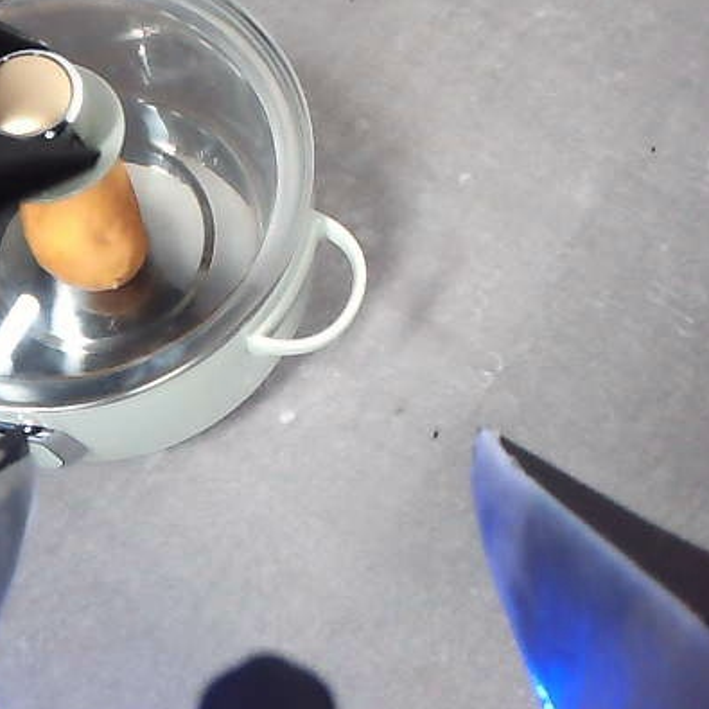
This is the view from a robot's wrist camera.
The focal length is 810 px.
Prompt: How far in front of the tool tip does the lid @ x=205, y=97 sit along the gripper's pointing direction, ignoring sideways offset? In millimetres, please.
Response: 334 millimetres.

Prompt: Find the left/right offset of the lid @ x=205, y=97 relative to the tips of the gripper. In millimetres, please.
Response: Left by 26 millimetres.

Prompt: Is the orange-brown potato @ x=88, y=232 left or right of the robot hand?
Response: Left.

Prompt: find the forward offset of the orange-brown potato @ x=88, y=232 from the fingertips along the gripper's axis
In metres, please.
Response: 0.278 metres.

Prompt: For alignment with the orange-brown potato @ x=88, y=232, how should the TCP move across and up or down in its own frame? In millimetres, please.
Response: Left by 83 millimetres, down by 48 millimetres.

